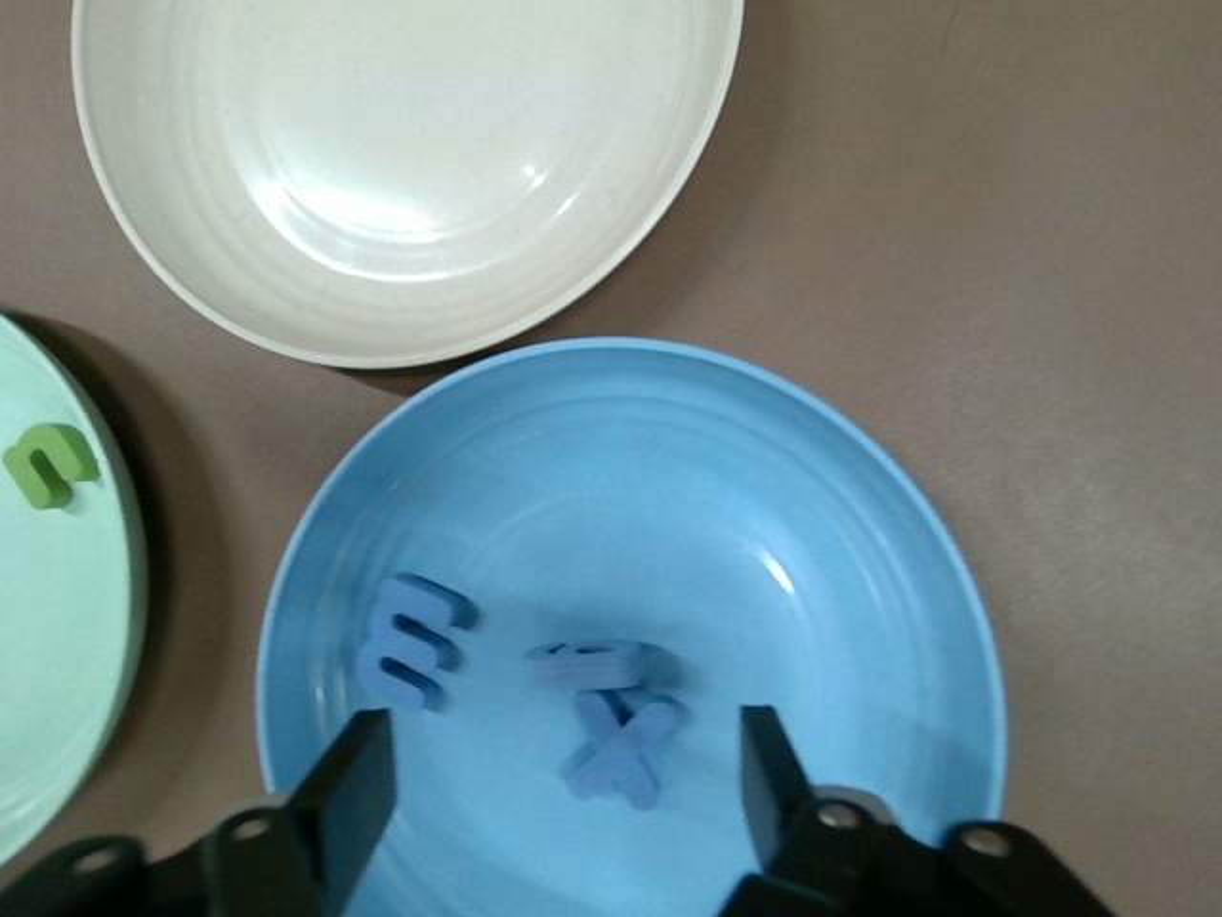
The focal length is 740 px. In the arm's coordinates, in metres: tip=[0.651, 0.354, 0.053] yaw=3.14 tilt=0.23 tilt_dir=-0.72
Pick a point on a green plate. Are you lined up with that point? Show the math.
Green plate: pixel (60, 671)
Going straight down, the gripper lands at: (600, 681)
Error right in the image ≈ -0.185 m
Error up in the image ≈ -0.005 m
Image right, in the arm's axes = (cos(yaw), sin(yaw)) = (cos(3.14), sin(3.14)) = (-1.000, 0.002)
Image up, in the arm's axes = (-sin(yaw), cos(yaw)) = (-0.002, -1.000)
Move = error right × image right + error up × image up = -0.185 × (-1.000, 0.002) + (-0.005) × (-0.002, -1.000) = (0.185, 0.005) m
New position = tip + move = (0.651, 0.354) + (0.185, 0.005) = (0.836, 0.359) m
Length of the move = √(0.185² + 0.005²) = 0.185 m
Lined up (within 0.02 m)? 0.185 ≥ 0.02, so no
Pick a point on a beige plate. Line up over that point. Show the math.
Beige plate: pixel (411, 172)
Going straight down, the gripper lands at: (600, 681)
Error right in the image ≈ -0.060 m
Error up in the image ≈ 0.153 m
Image right, in the arm's axes = (cos(yaw), sin(yaw)) = (cos(3.14), sin(3.14)) = (-1.000, 0.002)
Image up, in the arm's axes = (-sin(yaw), cos(yaw)) = (-0.002, -1.000)
Move = error right × image right + error up × image up = -0.060 × (-1.000, 0.002) + 0.153 × (-0.002, -1.000) = (0.060, -0.153) m
New position = tip + move = (0.651, 0.354) + (0.060, -0.153) = (0.711, 0.201) m
Length of the move = √(0.060² + (-0.153)²) = 0.164 m
Already lined up (within 0.02 m)? 0.164 ≥ 0.02, so no
